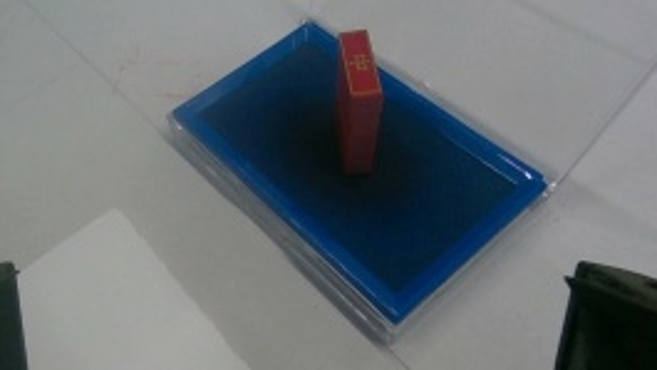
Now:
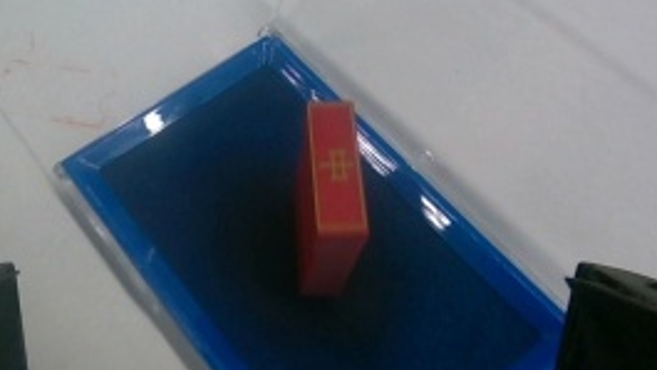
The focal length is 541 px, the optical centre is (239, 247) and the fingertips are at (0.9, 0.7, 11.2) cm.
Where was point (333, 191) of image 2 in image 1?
[359, 75]
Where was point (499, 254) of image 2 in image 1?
[481, 136]
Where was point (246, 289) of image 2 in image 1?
[307, 174]
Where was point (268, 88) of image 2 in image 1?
[310, 55]
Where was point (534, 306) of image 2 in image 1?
[509, 169]
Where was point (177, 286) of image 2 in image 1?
[259, 177]
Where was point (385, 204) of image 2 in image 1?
[399, 116]
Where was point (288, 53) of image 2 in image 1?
[323, 32]
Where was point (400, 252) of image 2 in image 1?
[412, 143]
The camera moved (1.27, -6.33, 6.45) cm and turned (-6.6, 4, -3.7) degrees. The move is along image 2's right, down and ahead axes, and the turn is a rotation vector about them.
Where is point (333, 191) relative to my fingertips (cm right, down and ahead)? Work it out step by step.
In image 1: (359, 75)
Lens distortion: small
Corrected for the turn = (359, 75) rotated by (6.6, -4, 3.7) degrees = (337, 14)
Shift in y = 14 - 191 = -177 px
Pixels from centre = 14 - 247 = -233 px
Depth = (focal length × move down - pixels from centre × move ahead) / shift = (541 × (-6.33) - (-233) × 6.45) / (-177) = (-3424.53 - (-1502.85)) / (-177) = -1921.68 / (-177) = 10.9 cm
Right of the camera = (x - centre x) × depth / focal length = (333 - 239) × 10.9 / 541 = 1.9 cm
Down from the camera = (y - centre y) × depth / focal length = (191 - 247) × 10.9 / 541 = -1.1 cm
From the fingertips = (right, down, depth) - fingertips = (1.9, -1.1, 10.9) - (0.9, 0.7, 11.2) = (1.0, -1.8, -0.3) cm
Would closing now pinch that exact spot? no
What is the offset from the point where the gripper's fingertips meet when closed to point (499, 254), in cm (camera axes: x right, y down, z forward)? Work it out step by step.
In image 1: (481, 136)
Lens distortion: small
Corrected for the turn = (481, 136) rotated by (6.6, -4, 3.7) degrees = (452, 88)
Shift in y = 88 - 254 = -166 px
Pixels from centre = 88 - 247 = -159 px
Depth = (focal length × move down - pixels from centre × move ahead) / shift = (541 × (-6.33) - (-159) × 6.45) / (-166) = (-3424.53 - (-1025.55)) / (-166) = -2398.98 / (-166) = 14.5 cm
Right of the camera = (x - centre x) × depth / focal length = (499 - 239) × 14.5 / 541 = 7.0 cm
Down from the camera = (y - centre y) × depth / focal length = (254 - 247) × 14.5 / 541 = 0.2 cm
From the fingertips = (right, down, depth) - fingertips = (7.0, 0.2, 14.5) - (0.9, 0.7, 11.2) = (6.1, -0.5, 3.3) cm
Would closing now pinch that exact spot? no
